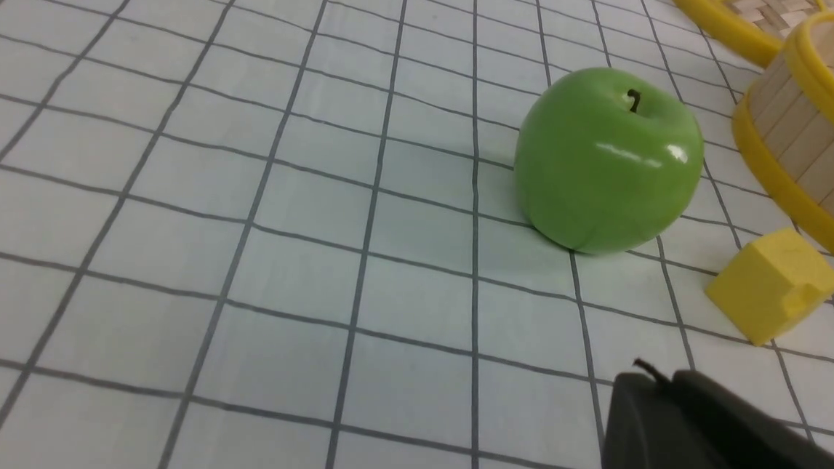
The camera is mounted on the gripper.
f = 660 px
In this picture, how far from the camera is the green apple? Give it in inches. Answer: 10.4 inches.
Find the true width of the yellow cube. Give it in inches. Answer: 1.9 inches.
